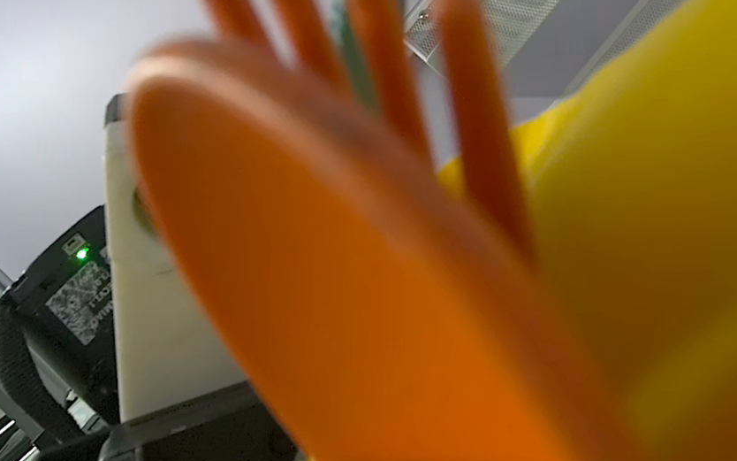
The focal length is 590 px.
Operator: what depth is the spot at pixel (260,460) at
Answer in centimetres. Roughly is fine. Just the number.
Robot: 16
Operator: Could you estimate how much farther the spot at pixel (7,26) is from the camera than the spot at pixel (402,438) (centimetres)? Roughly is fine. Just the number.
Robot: 60
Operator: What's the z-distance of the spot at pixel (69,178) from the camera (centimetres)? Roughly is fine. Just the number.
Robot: 72
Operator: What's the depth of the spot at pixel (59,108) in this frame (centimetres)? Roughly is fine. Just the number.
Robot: 70
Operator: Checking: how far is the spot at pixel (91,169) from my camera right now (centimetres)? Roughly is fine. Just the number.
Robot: 71
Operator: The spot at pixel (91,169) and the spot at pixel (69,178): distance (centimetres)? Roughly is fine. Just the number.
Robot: 3
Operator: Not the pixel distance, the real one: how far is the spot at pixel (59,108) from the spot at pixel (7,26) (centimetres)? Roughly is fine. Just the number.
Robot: 11
